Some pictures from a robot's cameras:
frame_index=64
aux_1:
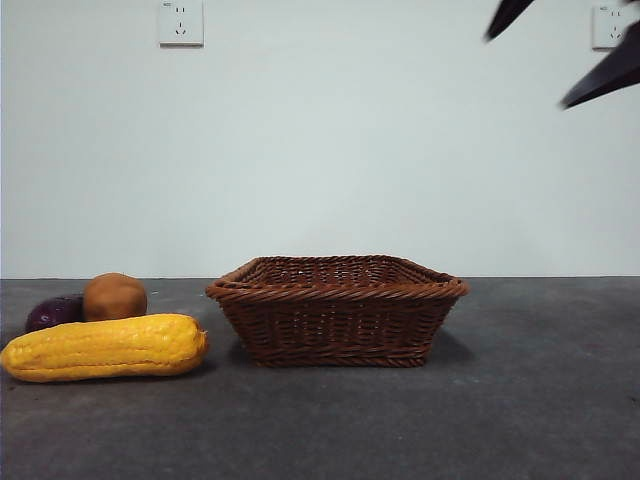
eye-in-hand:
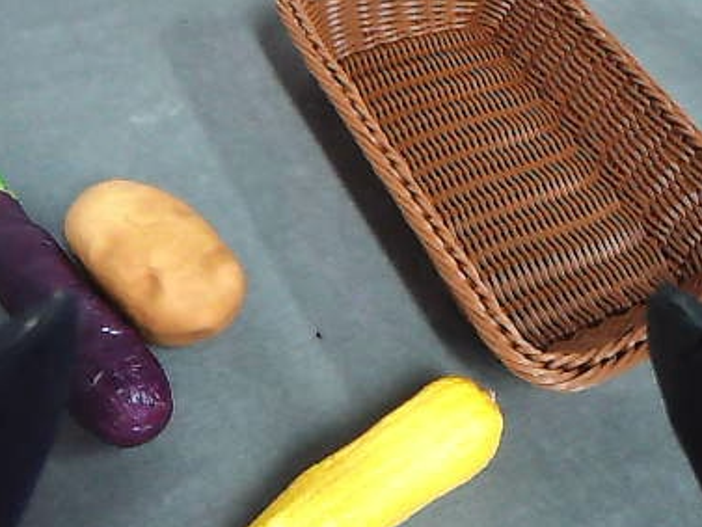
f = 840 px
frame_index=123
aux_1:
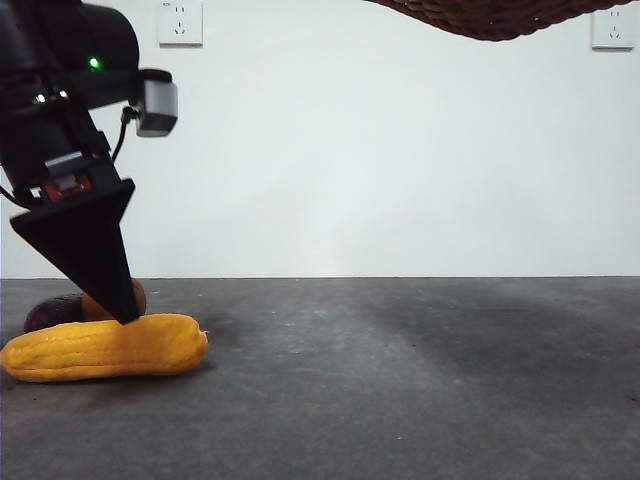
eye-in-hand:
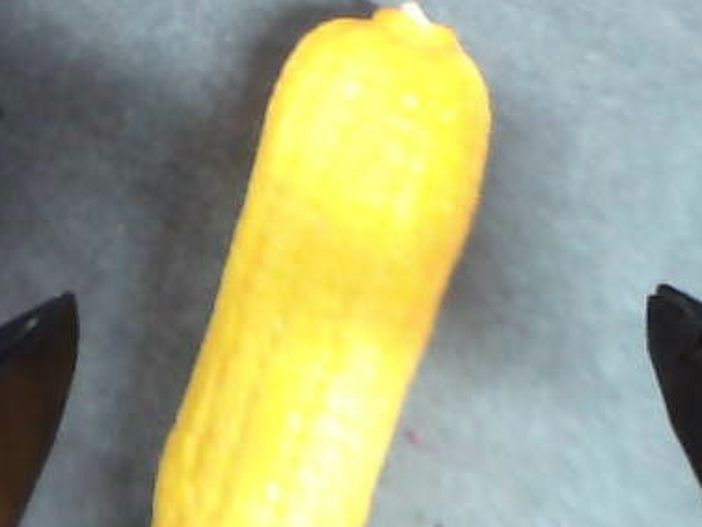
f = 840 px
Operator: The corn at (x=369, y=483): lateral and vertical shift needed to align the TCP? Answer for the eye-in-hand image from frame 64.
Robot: Right: 0.1 cm and down: 18.0 cm.
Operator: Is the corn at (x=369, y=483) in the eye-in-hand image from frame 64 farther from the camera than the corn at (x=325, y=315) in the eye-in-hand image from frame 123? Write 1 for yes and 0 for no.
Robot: 1
